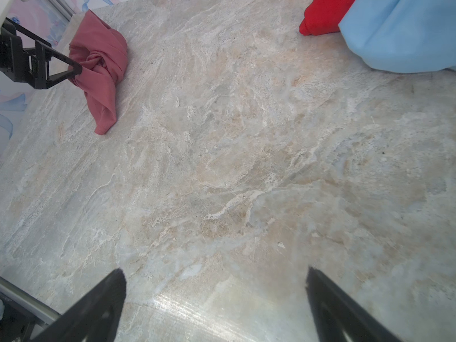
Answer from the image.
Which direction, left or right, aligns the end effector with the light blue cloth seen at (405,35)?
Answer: right
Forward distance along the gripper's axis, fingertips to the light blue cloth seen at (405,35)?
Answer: 199 millimetres
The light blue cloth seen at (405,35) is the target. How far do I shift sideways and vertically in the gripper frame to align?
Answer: right 218 millimetres / up 117 millimetres
